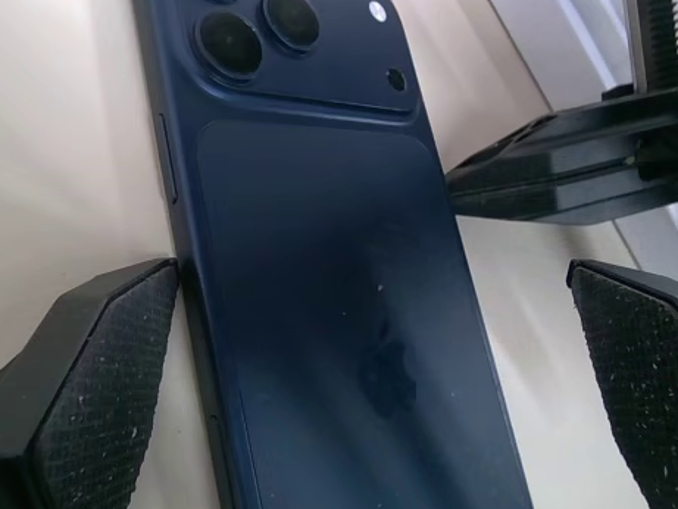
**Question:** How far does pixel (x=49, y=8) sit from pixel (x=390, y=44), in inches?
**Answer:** About 3.3 inches.

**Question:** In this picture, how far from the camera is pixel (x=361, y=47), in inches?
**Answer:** Roughly 5.6 inches.

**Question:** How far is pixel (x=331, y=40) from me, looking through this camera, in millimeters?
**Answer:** Maybe 135 millimeters.

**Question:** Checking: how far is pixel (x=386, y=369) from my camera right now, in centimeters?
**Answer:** Pixel (x=386, y=369) sits about 12.0 centimeters away.

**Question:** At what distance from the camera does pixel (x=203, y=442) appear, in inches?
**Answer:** About 3.9 inches from the camera.

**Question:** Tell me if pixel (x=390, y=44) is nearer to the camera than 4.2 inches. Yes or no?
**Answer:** No

